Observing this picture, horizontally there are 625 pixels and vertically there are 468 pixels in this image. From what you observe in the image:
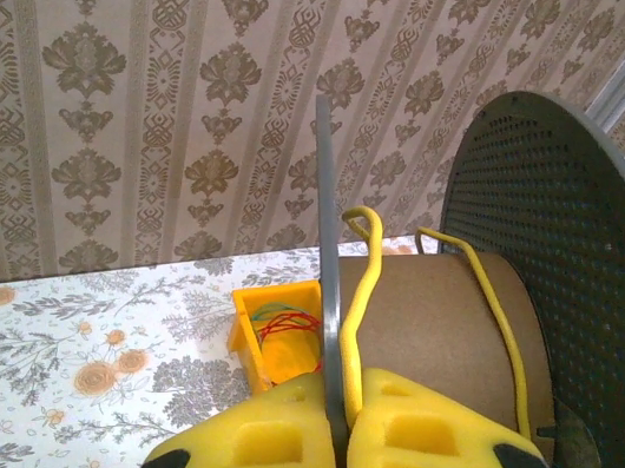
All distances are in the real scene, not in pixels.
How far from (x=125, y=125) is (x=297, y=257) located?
0.347 m

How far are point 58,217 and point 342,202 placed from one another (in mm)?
393

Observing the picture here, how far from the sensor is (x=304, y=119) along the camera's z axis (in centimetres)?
58.4

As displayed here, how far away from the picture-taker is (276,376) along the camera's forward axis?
580 mm

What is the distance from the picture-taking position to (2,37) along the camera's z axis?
15.45 inches

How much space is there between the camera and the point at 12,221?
0.520 m

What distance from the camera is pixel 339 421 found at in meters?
0.072

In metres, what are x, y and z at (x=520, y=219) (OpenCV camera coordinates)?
(0.063, -0.004, 0.135)

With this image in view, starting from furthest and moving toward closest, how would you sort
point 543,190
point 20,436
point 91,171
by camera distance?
1. point 91,171
2. point 20,436
3. point 543,190

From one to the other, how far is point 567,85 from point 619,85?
11.7 centimetres

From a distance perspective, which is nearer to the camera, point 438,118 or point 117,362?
point 117,362

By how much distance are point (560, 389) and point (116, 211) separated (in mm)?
548

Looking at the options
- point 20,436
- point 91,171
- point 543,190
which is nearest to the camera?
point 543,190

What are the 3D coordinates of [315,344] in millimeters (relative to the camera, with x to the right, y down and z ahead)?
(5, 148, 618)

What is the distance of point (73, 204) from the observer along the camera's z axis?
1.761 ft

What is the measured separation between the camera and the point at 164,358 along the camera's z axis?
0.558 metres

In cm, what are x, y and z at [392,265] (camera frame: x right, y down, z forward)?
(2.5, 1.0, 14.3)

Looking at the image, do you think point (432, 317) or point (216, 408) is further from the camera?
point (216, 408)

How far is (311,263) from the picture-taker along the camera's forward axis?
754 mm

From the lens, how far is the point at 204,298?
63.9 centimetres

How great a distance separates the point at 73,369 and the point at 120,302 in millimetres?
103

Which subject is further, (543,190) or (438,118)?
(438,118)

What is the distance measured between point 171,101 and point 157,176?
0.100m
